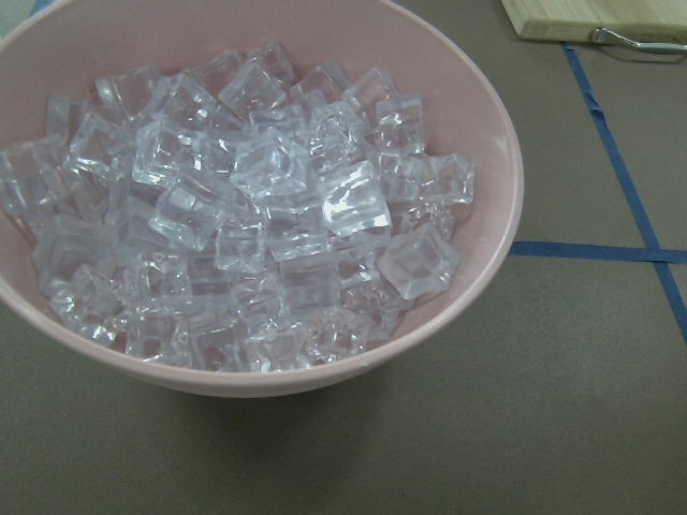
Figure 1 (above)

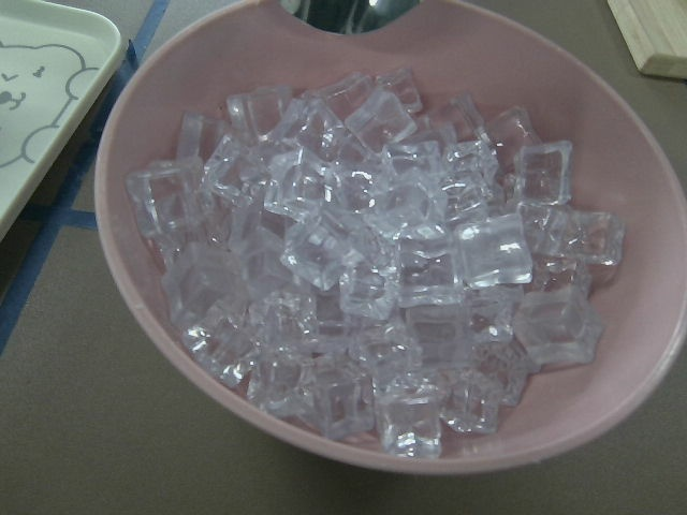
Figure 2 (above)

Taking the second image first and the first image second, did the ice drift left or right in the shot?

left

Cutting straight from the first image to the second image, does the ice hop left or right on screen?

right

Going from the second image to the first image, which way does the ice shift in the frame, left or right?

left

